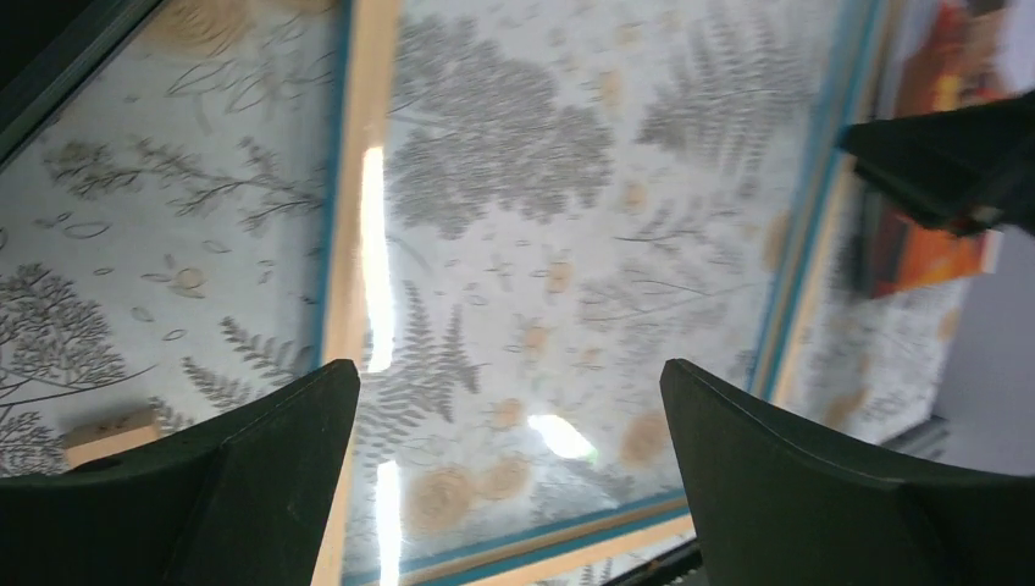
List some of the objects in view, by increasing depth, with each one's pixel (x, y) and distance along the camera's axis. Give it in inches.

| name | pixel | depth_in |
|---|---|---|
| clear tray with wooden frame | [540, 208] | 10.1 |
| black plastic part | [966, 171] | 11.7 |

